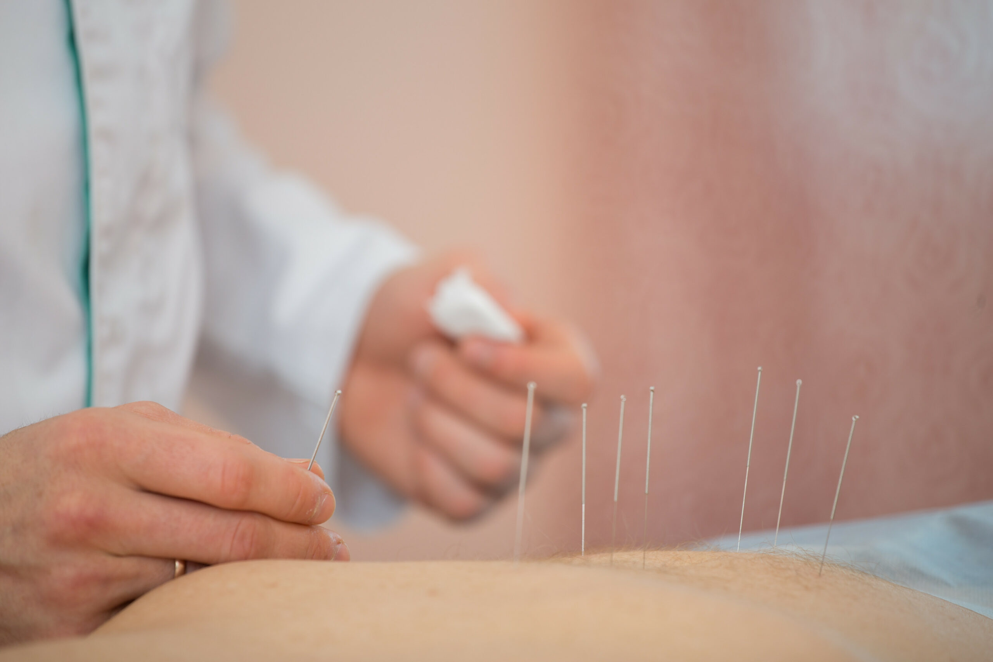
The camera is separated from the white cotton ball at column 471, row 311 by 32.6 centimeters.
